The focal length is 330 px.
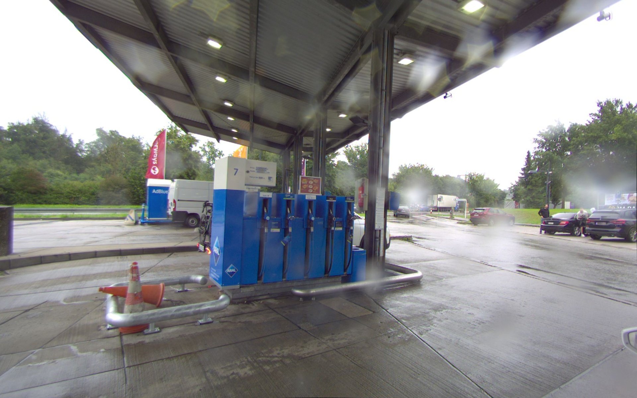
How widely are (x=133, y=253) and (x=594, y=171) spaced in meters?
58.4

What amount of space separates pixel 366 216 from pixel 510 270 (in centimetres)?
362

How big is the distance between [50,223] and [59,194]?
25.8 m

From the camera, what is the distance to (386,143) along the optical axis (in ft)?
21.7

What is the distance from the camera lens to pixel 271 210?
5377 millimetres

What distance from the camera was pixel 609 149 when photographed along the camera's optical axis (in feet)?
135

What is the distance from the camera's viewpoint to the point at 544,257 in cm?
952

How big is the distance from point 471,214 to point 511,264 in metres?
24.4

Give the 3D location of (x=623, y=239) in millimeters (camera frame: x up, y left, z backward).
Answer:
(-1802, -14890, -16092)

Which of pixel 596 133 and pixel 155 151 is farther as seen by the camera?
pixel 596 133

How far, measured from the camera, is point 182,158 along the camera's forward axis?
137 feet

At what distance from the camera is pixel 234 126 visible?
66.7 feet

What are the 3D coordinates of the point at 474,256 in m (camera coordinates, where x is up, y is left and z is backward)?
(-1.51, -4.38, -9.32)

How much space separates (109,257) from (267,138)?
51.5ft

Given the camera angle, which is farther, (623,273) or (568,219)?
(568,219)

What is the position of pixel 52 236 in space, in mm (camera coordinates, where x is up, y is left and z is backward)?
(-1213, 9581, -11671)

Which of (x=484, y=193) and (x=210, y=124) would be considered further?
(x=484, y=193)

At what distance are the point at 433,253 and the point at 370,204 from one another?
3811 mm

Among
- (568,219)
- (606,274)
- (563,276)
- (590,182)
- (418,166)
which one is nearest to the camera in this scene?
(563,276)

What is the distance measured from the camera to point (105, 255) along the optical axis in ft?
26.1

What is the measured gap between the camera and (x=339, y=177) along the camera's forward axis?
199 ft

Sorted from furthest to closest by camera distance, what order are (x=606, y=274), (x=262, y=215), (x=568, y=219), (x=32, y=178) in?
1. (x=32, y=178)
2. (x=568, y=219)
3. (x=606, y=274)
4. (x=262, y=215)

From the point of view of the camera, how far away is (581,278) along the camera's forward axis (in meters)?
6.71
